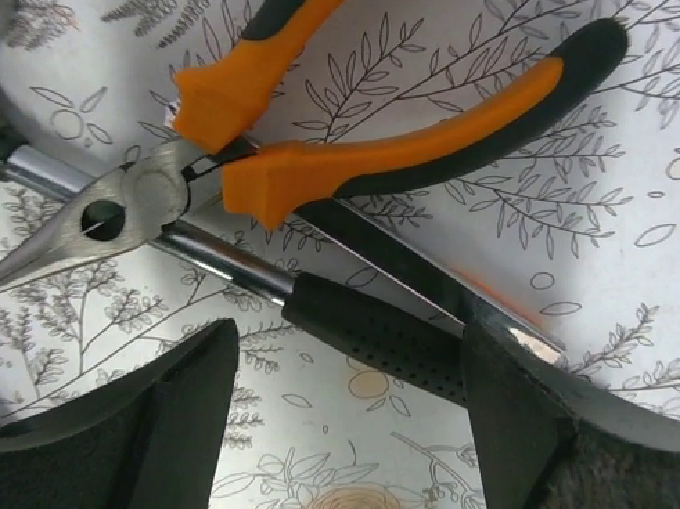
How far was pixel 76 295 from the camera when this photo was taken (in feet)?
0.53

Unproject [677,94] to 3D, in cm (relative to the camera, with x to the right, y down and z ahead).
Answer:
(8.2, -3.9, 12.9)

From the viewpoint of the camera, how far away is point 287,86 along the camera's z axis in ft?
0.44

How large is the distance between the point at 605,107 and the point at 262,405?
133mm

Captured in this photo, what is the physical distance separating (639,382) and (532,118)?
4.03 inches

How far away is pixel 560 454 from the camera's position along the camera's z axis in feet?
0.25

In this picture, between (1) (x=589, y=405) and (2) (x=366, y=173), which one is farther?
(2) (x=366, y=173)

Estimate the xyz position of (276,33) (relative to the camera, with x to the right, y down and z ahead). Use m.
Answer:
(-0.013, -0.045, 0.111)

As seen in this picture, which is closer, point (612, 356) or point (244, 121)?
point (244, 121)

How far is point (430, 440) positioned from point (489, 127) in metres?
0.11

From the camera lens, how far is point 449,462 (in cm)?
18.4

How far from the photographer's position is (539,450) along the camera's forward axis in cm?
8.6

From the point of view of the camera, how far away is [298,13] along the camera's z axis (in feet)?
0.36

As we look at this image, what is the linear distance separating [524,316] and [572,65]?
0.240 feet

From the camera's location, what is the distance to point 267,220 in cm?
12.4

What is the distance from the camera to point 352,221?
0.461 ft

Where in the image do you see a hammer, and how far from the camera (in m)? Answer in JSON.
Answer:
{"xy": [380, 332], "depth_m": 0.146}

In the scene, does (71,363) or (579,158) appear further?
(71,363)
